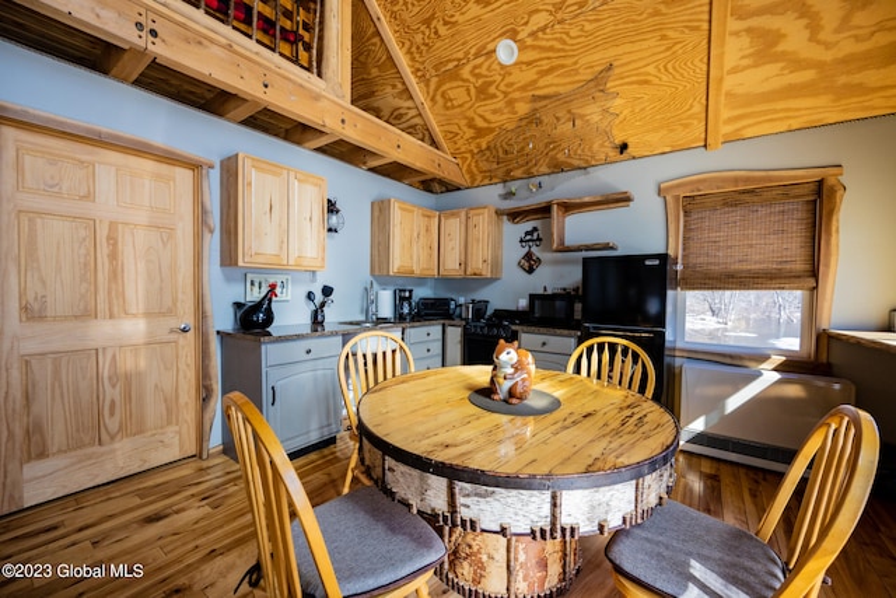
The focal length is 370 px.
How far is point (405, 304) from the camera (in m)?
4.07
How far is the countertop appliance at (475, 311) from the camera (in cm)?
412.1
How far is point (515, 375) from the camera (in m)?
1.42
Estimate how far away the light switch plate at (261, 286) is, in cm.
295.1
